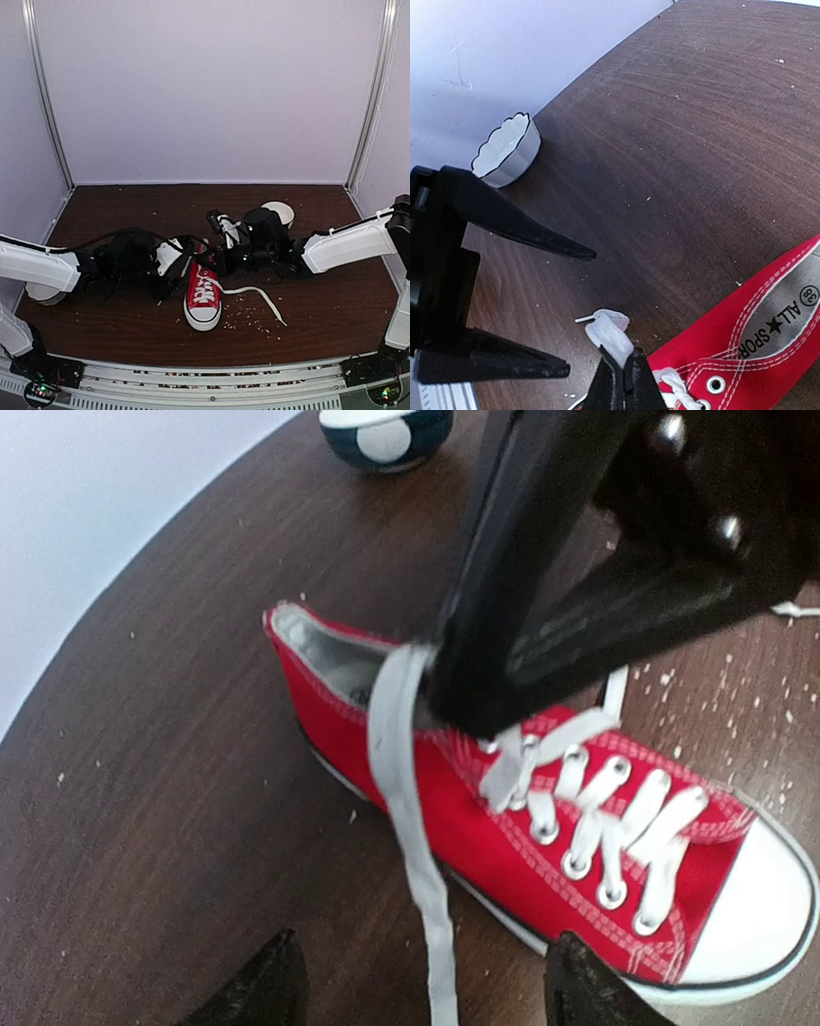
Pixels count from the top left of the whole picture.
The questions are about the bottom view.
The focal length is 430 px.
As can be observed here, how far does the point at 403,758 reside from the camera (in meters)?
0.077

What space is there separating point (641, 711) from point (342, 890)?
166 mm

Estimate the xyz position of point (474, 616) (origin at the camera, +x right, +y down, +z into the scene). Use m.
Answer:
(0.009, -0.019, 0.068)

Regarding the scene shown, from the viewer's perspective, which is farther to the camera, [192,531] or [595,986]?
[192,531]

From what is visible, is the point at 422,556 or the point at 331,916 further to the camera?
the point at 422,556

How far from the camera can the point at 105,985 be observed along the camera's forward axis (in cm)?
18.7

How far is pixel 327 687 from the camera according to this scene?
0.164 metres

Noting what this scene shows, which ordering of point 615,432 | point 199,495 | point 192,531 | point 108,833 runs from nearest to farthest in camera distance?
1. point 615,432
2. point 108,833
3. point 192,531
4. point 199,495

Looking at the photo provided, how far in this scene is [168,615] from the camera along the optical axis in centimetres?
31.3

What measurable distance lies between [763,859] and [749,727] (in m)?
0.089

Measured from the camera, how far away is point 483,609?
6.7 cm

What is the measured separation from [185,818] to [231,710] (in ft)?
0.236

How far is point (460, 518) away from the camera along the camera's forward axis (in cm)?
27.8

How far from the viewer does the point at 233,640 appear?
276 millimetres

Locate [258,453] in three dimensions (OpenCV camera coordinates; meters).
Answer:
(-0.194, -0.332, 0.419)

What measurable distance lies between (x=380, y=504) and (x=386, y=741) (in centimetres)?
29.3

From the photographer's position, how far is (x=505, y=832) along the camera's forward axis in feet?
0.451
